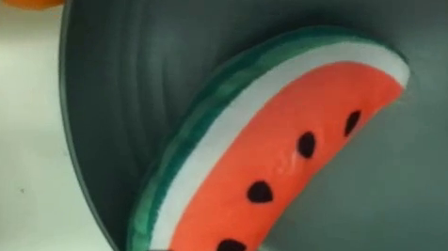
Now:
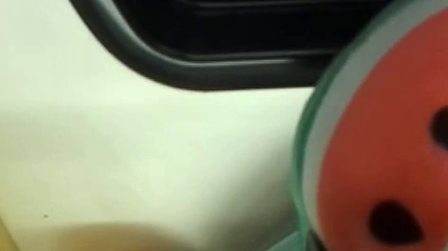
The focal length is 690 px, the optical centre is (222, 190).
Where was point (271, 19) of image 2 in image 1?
out of view
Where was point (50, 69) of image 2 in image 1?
out of view
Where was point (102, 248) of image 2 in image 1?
out of view
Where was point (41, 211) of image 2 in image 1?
out of view
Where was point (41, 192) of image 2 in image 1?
out of view
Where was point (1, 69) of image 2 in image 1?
out of view
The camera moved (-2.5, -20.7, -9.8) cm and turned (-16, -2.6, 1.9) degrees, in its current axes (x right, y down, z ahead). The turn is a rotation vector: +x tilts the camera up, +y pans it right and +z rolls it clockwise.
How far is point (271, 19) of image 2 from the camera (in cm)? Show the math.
Same point in image 1: out of view, so can't triangulate
Estimated depth ≈ 21.0 cm
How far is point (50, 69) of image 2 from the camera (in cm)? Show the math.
Same point in image 1: out of view, so can't triangulate
Estimated depth ≈ 24.1 cm
